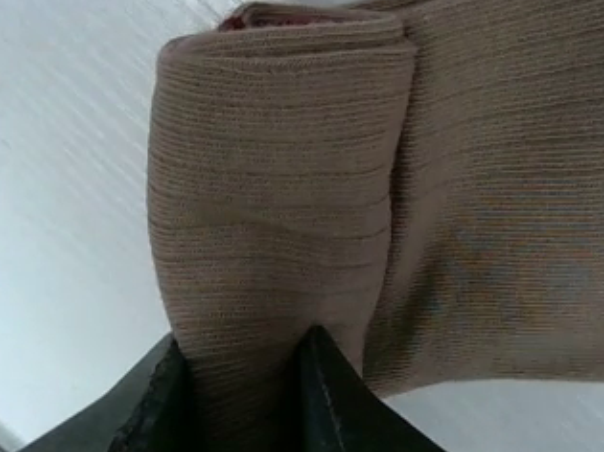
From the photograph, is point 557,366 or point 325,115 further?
point 557,366

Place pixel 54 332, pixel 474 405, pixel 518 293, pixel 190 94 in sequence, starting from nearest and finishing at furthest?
pixel 190 94
pixel 518 293
pixel 474 405
pixel 54 332

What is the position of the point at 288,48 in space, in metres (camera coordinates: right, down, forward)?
(-0.002, -0.028, 0.119)

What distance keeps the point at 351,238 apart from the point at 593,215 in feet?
0.138

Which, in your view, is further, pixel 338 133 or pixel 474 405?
pixel 474 405

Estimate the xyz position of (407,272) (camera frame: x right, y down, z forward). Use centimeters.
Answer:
(2.0, 0.9, 14.5)

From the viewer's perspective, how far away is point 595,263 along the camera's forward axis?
13.5 centimetres

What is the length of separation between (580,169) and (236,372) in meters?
0.068

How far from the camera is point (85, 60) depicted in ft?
0.511

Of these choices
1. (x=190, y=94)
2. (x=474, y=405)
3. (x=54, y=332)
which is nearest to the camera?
(x=190, y=94)

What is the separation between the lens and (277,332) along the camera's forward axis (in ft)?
0.422

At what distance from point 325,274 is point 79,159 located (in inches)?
2.67

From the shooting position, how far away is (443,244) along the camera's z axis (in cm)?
14.3

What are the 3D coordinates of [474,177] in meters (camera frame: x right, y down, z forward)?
(0.031, -0.009, 0.136)

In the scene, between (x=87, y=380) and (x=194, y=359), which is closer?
(x=194, y=359)

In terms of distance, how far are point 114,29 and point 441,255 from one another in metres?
0.078

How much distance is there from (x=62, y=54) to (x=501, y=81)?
88 mm

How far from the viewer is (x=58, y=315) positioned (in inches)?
7.33

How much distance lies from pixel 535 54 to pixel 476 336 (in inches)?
2.10

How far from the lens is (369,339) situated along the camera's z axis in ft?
0.495

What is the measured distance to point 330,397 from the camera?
0.340ft

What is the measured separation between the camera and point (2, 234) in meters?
0.181

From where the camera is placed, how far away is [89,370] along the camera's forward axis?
7.52 inches
